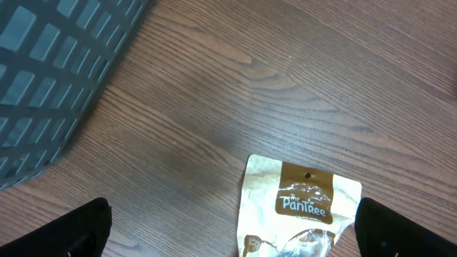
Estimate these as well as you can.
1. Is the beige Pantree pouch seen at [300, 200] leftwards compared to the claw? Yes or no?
no
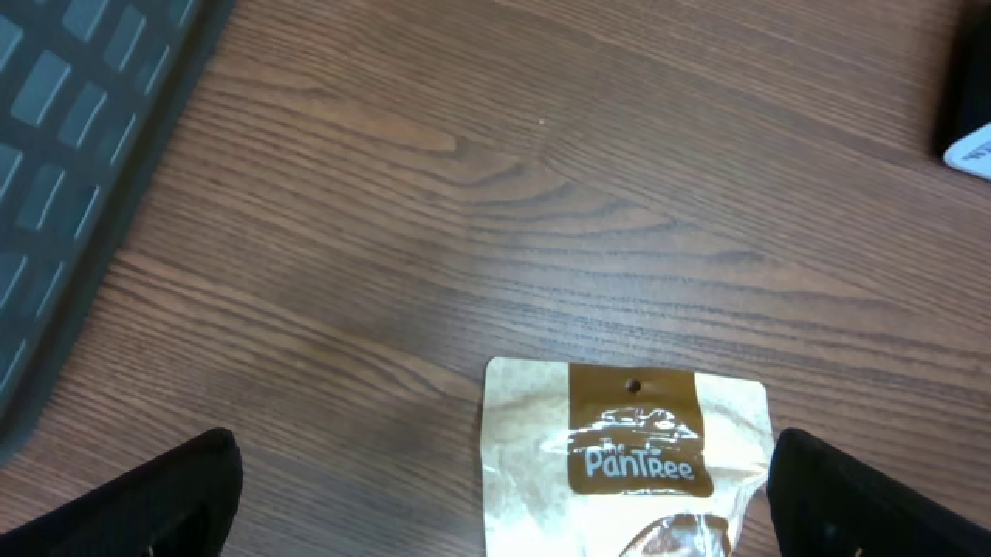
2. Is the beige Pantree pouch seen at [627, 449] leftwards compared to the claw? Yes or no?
no
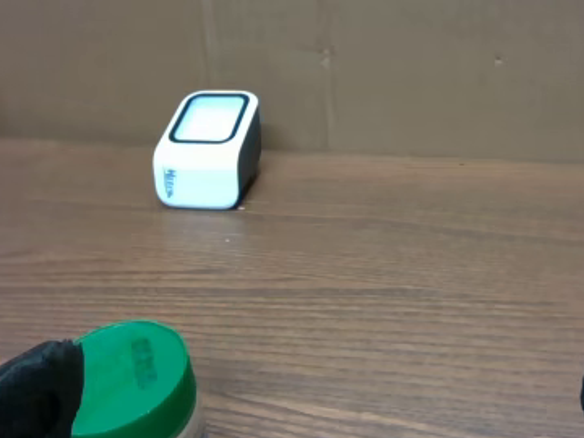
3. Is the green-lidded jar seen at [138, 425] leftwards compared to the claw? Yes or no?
yes
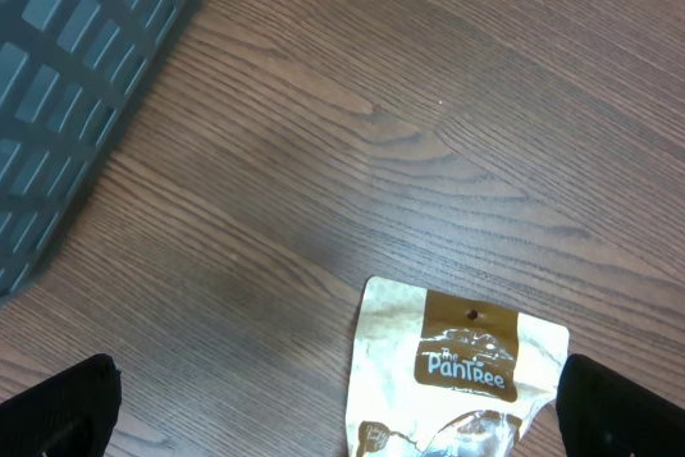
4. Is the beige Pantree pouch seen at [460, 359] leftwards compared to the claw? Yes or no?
no
